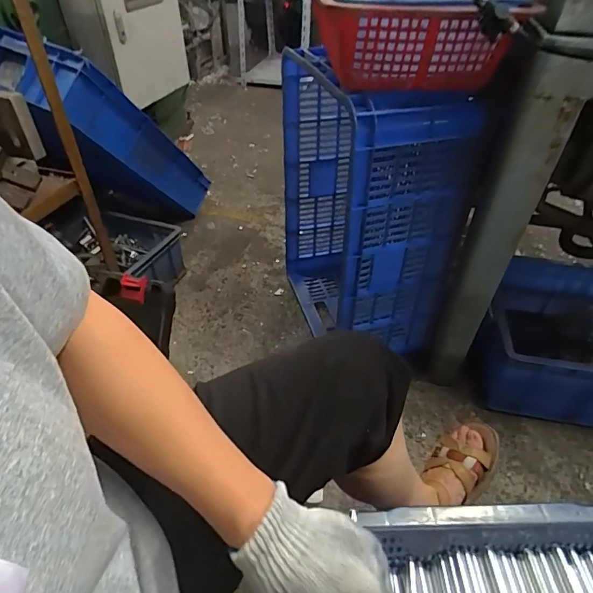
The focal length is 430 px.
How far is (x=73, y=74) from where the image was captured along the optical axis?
3.085 ft

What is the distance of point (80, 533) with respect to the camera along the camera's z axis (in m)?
0.197

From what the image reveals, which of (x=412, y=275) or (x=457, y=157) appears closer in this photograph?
(x=457, y=157)

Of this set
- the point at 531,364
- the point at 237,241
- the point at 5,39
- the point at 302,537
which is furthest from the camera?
the point at 237,241

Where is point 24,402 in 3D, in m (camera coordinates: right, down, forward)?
(-0.122, 0.047, 0.192)

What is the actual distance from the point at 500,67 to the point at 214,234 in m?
1.080

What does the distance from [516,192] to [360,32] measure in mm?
348

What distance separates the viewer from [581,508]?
404mm

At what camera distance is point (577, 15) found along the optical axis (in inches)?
22.53

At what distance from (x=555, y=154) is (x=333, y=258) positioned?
726mm

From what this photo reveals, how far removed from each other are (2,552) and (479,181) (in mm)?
757

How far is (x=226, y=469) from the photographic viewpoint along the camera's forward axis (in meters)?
0.299

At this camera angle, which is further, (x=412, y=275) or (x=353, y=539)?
(x=412, y=275)

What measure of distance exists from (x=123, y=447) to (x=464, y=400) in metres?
0.801

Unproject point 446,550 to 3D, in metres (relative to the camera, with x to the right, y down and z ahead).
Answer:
(0.147, 0.250, 0.420)

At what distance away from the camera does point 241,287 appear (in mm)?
1270

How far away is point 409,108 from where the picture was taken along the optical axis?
2.052ft

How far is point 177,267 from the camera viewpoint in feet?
4.160

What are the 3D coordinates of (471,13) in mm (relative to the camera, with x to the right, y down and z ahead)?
(223, -360, 543)

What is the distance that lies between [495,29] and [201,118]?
2.140 m

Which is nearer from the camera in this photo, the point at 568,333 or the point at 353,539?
the point at 353,539

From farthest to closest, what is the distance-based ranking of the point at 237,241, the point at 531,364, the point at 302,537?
the point at 237,241
the point at 531,364
the point at 302,537

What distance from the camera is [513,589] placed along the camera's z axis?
394mm
